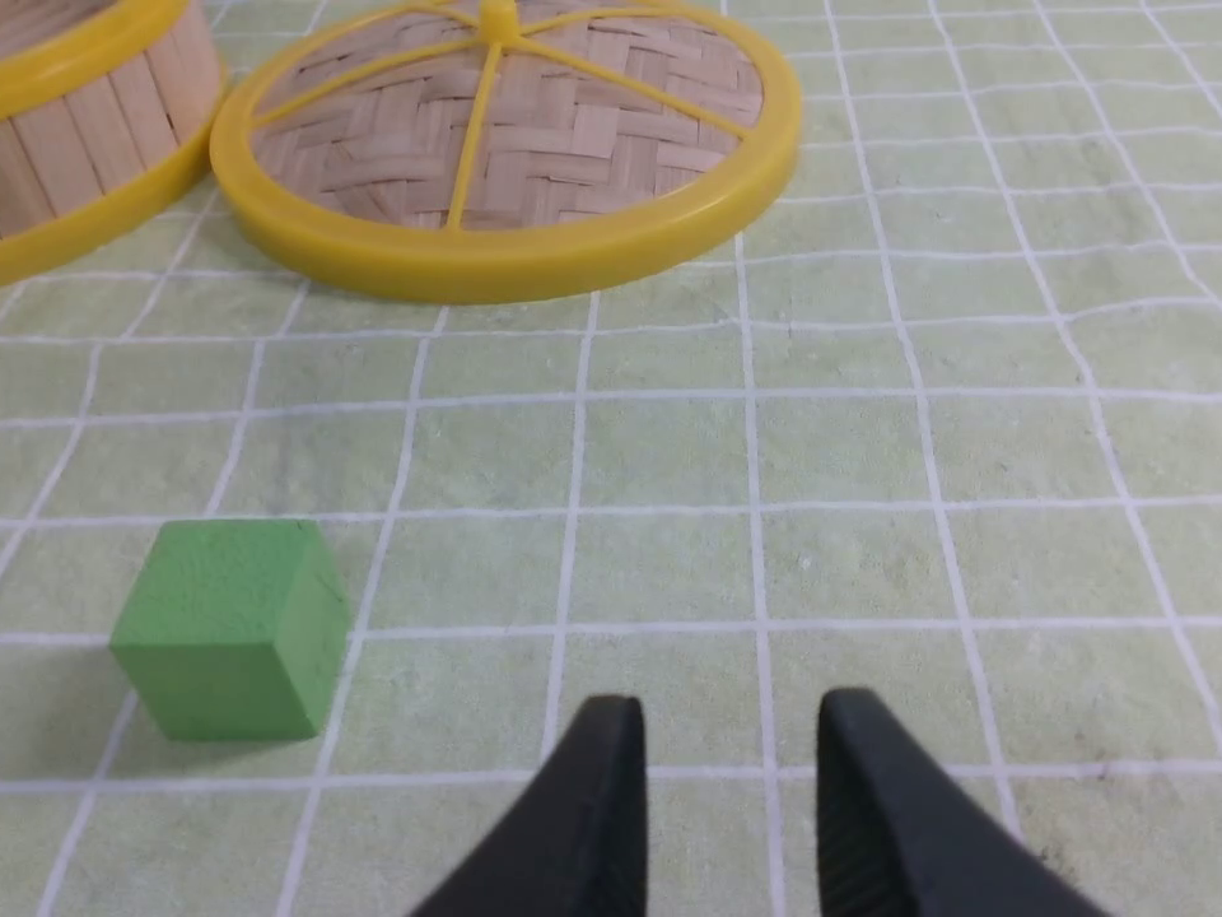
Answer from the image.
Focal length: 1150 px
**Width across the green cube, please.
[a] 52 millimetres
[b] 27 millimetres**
a

